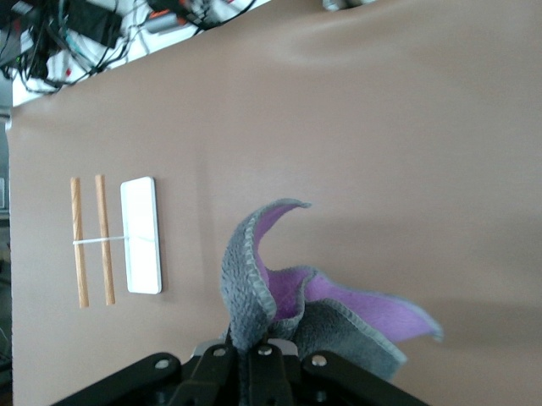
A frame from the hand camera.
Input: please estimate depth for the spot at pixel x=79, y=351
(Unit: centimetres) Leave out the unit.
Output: 84.9
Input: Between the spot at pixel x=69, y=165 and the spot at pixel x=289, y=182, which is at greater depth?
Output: spot at pixel x=69, y=165
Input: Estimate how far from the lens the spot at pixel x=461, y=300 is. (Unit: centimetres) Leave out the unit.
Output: 38.3
